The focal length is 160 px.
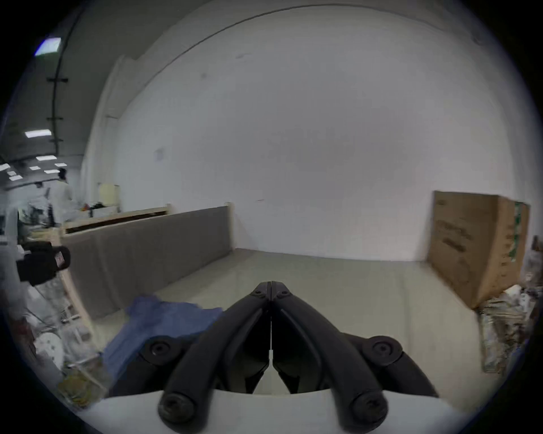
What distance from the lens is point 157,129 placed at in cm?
160.0

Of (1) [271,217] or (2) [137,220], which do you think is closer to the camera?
(2) [137,220]

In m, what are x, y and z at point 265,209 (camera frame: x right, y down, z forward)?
(-0.044, -0.059, 1.167)

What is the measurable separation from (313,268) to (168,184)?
1.715 metres

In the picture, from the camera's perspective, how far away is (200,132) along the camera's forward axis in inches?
51.73

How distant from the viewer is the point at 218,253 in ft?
3.573

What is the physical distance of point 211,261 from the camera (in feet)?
3.348

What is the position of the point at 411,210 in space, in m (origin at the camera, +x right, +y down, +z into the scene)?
(0.912, -0.045, 0.781)

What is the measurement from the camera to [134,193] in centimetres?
201.3

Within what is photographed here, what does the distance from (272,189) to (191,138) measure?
1041mm

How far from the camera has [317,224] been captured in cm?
104.1

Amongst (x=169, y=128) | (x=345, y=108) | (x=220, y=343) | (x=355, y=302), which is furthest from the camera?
(x=169, y=128)

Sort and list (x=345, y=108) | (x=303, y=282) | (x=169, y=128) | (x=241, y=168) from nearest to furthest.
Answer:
(x=303, y=282)
(x=345, y=108)
(x=241, y=168)
(x=169, y=128)

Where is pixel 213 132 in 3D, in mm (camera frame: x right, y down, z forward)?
(-523, -768, 1258)

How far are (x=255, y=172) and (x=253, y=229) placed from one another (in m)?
0.427

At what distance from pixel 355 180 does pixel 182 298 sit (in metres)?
1.154

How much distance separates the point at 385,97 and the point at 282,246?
133.6cm

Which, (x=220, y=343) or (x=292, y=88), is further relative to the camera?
(x=292, y=88)

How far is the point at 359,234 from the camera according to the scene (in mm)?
940

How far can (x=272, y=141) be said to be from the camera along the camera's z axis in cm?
107.8

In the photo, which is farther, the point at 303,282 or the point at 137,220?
the point at 303,282

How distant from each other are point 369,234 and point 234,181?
3.479 ft

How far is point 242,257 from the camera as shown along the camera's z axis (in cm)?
110.8
